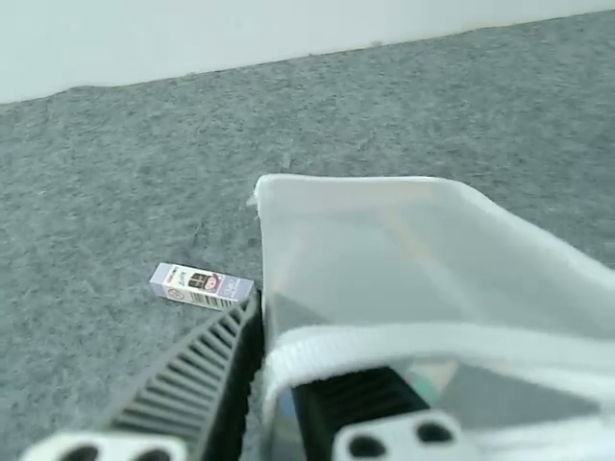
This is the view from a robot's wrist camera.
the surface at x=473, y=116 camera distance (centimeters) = 32.0
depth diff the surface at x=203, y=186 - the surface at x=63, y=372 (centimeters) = 7.2
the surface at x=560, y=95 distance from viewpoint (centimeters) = 32.8
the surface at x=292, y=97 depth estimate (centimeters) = 35.2
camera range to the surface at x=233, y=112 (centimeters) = 34.6
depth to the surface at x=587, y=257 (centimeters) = 23.5
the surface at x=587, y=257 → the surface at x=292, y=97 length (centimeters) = 23.6
